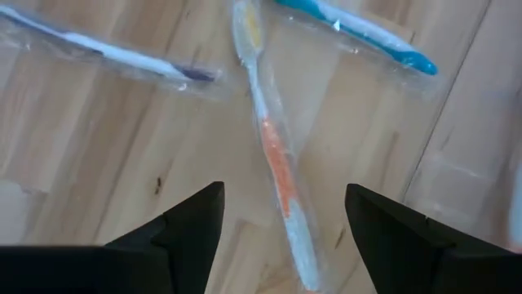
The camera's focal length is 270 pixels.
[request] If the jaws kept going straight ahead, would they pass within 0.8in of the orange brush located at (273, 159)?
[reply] Yes
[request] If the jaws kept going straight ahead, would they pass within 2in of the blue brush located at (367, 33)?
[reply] No
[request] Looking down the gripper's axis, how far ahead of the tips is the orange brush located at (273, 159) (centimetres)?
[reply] Something like 5.5cm.
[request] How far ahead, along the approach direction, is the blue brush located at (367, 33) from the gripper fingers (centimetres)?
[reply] 8.0cm from the fingertips.
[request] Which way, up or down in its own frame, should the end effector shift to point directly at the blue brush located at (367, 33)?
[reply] Go up.
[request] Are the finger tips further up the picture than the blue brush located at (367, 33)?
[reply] No.
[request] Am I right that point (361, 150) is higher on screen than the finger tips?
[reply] Yes.
